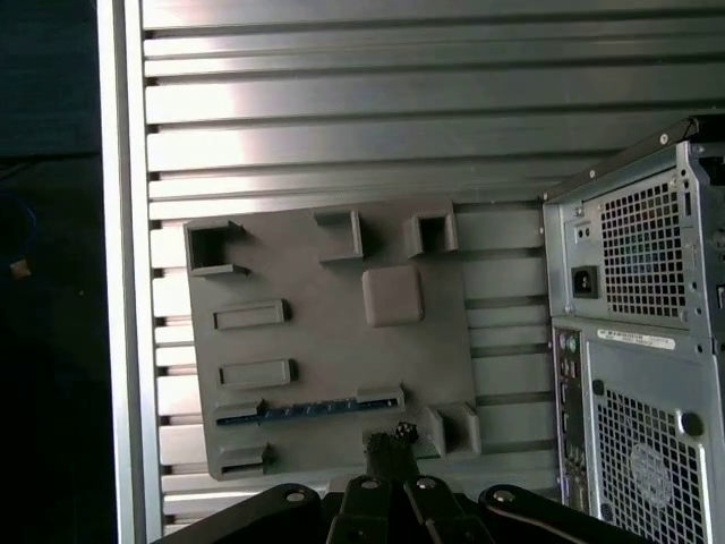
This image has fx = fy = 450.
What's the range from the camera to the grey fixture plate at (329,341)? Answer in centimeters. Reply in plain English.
The grey fixture plate at (329,341) is at a depth of 35.7 centimeters.
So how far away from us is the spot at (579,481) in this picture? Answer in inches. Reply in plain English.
From the lens, the spot at (579,481) is about 12.7 inches away.
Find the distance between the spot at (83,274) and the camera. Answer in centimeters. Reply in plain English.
The distance from the camera to the spot at (83,274) is 118.8 centimeters.
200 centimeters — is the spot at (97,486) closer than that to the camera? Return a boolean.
true
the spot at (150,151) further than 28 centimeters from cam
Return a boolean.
true
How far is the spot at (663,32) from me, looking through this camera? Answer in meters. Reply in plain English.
The camera is separated from the spot at (663,32) by 0.378 meters.
